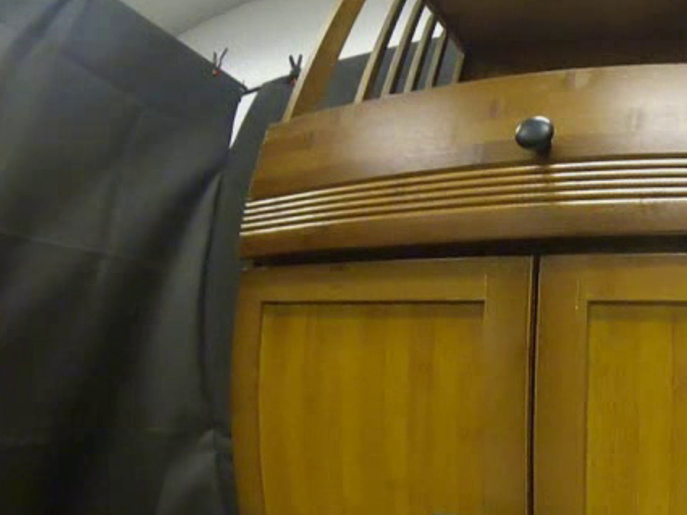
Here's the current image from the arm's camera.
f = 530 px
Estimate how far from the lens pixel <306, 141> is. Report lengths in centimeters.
Approximately 48.1 cm.
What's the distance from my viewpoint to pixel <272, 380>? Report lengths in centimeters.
Close to 42.9 cm.
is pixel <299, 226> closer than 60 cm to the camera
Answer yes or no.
yes
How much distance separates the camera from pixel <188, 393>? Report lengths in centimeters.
Its depth is about 109.1 cm.
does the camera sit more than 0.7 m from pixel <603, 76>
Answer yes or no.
no
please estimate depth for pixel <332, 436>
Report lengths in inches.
Maybe 15.5 in.
